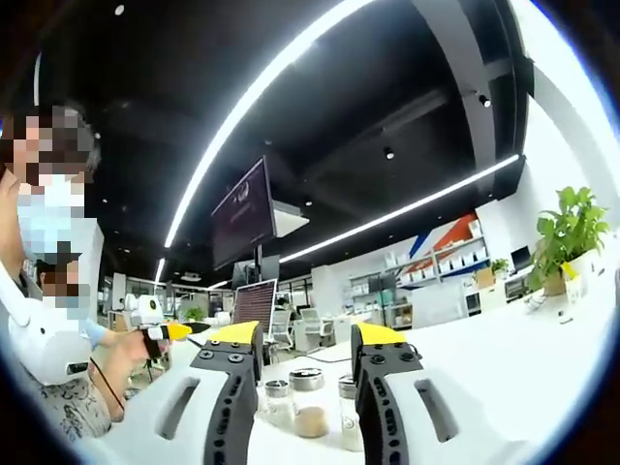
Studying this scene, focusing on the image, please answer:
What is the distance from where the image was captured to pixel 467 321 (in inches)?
29.77

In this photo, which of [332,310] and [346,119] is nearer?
[346,119]

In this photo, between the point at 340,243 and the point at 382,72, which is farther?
the point at 340,243

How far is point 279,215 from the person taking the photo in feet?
12.040

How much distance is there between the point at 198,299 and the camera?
558.1 centimetres

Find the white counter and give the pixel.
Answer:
(523, 378)

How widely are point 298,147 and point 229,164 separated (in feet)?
3.691

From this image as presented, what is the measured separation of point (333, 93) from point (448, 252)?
15.362 ft

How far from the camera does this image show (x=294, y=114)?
2.287m

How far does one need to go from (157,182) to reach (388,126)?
12.911ft

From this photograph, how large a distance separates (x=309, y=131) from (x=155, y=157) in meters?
2.447

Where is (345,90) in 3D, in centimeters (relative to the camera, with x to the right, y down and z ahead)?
(43.2, -174.1, 198.2)

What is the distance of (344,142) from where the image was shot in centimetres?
276.6

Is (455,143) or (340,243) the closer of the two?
(455,143)

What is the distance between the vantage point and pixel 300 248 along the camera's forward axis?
5.969 metres

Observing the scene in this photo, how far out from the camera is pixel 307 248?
557.2cm

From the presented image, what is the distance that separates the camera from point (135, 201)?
3.127 meters

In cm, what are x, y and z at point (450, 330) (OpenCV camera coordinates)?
(65.3, 44.1, 70.0)
